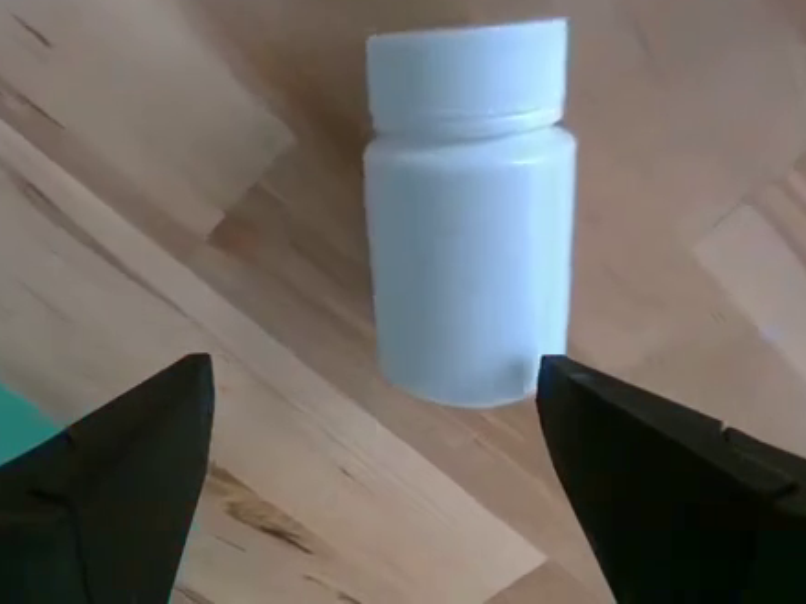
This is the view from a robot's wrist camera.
**Question:** What distance is the bottle at column 470, row 153 from the robot's fingertips? Use centimetres.
**Answer:** 4.2 centimeters

**Question:** So if I just push forward from here, do I pass within 2.2 centimeters of the white cap at column 454, row 74?
**Answer:** No

